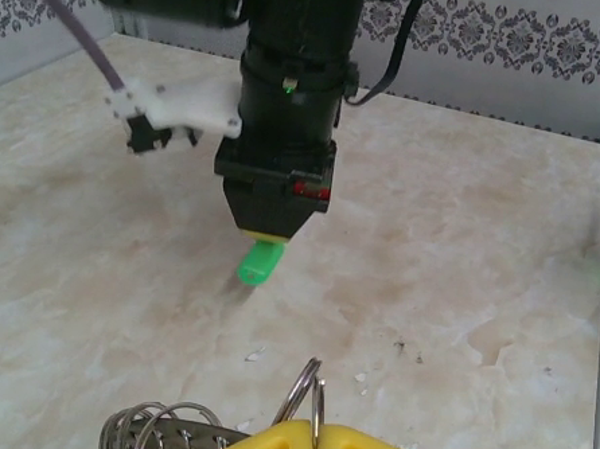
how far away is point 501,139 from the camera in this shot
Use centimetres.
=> About 59.5cm.
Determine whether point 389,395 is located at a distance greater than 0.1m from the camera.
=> Yes
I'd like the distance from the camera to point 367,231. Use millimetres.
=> It's 459mm away.
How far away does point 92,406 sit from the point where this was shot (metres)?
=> It's 0.319m away.
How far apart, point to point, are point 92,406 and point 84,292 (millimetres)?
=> 103mm
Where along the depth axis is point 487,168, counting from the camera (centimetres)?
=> Point 487,168 sits about 54.5cm away.
